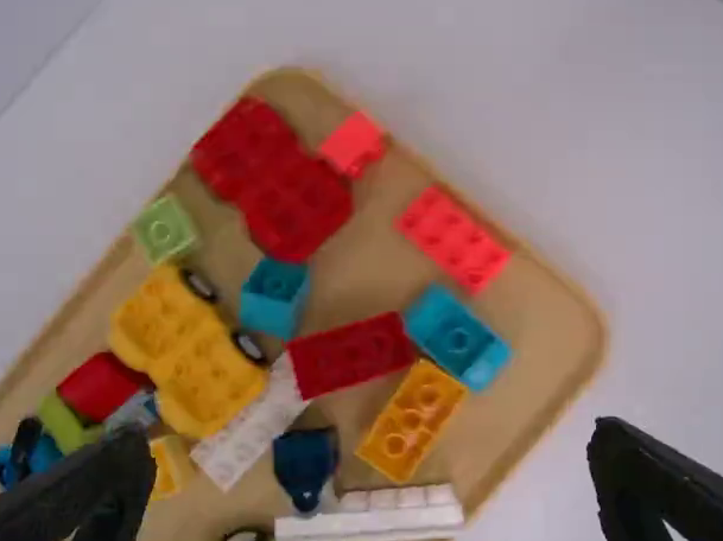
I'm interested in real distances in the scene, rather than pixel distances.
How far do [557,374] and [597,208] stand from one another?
10.3 centimetres

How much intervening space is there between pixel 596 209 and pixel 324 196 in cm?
16.3

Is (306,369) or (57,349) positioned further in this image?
(57,349)

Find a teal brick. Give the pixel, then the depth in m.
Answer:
(457, 335), 0.257 m

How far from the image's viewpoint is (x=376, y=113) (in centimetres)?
29.5

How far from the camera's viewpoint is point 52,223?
0.313m

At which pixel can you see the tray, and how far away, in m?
[550,310], 0.273 m

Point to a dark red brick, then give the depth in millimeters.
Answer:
[350,357], 252 millimeters

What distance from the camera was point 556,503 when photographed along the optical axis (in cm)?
26.7

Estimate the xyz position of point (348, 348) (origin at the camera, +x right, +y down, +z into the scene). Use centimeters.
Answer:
(-0.7, 4.2, 25.2)

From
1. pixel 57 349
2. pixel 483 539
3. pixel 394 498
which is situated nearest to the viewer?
pixel 394 498

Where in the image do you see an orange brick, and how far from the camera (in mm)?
[413, 419], 255 mm

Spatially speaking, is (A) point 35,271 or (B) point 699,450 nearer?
(B) point 699,450

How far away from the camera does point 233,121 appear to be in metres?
0.278

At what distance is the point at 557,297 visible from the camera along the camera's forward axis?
0.895 feet

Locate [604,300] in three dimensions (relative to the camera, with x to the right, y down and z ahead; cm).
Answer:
(14.5, 1.8, 27.3)

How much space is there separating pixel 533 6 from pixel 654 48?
0.078 metres

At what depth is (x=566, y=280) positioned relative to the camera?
0.269 m

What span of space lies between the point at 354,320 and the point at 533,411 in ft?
0.390

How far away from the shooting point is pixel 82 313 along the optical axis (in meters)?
0.305

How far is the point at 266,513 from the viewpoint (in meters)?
0.284
